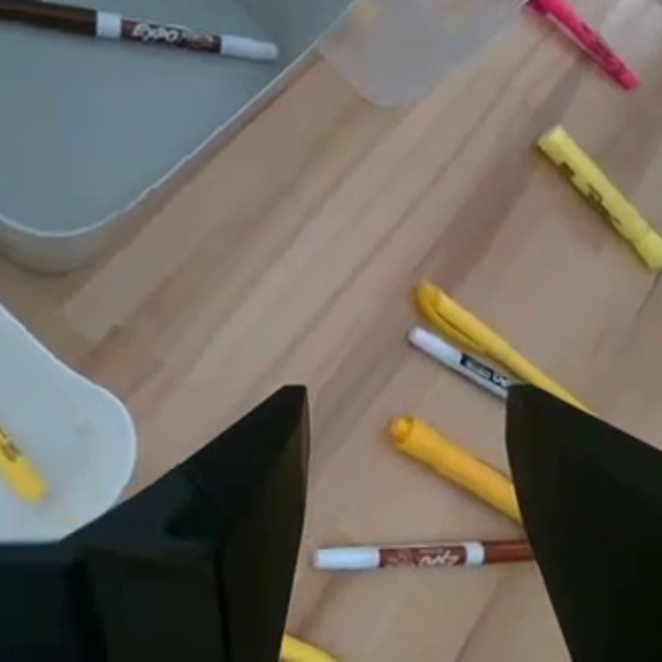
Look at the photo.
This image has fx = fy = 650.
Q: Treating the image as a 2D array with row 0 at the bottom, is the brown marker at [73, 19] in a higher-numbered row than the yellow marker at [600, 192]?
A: Yes
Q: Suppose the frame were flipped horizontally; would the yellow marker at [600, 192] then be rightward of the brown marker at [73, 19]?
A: No
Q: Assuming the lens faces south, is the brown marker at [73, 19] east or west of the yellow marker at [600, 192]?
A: East
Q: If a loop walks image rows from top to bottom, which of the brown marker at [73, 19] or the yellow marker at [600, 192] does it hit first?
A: The brown marker
